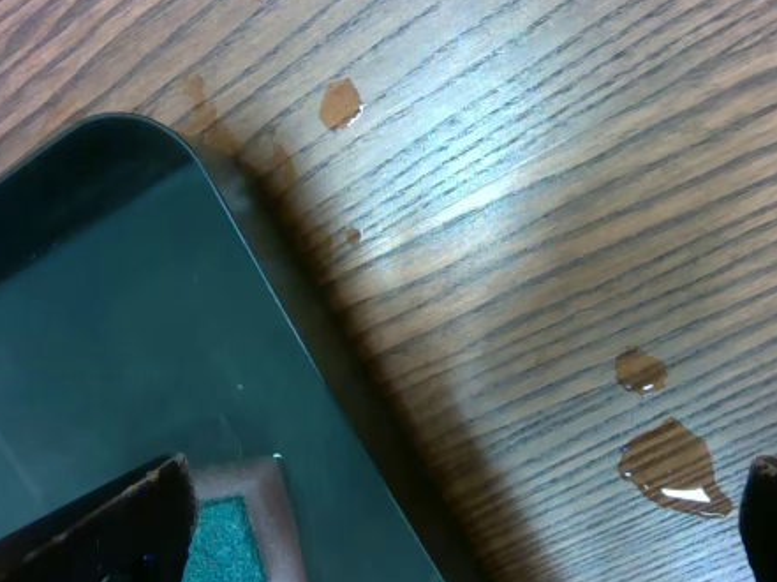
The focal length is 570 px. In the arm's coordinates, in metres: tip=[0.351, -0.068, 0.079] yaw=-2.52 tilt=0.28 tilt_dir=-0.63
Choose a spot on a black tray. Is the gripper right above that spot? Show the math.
Black tray: pixel (124, 339)
Where the gripper would land: (490, 344)
Error right in the picture ~ -0.122 m
Error up in the picture ~ -0.002 m
Picture right, in the arm's axes = (cos(yaw), sin(yaw)) = (cos(-2.52), sin(-2.52)) = (-0.813, -0.582)
Picture up, in the arm's axes = (-sin(yaw), cos(yaw)) = (0.582, -0.813)
Move = error right * picture right + error up * picture up = -0.122 * (-0.813, -0.582) + (-0.002) * (0.582, -0.813) = (0.098, 0.073) m
Target = tip + move = (0.351, -0.068) + (0.098, 0.073) = (0.449, 0.005) m
Distance to move = sqrt(0.098**2 + 0.073**2) = 0.122 m
Lined up (within 0.02 m)? 0.122 >= 0.02, so no
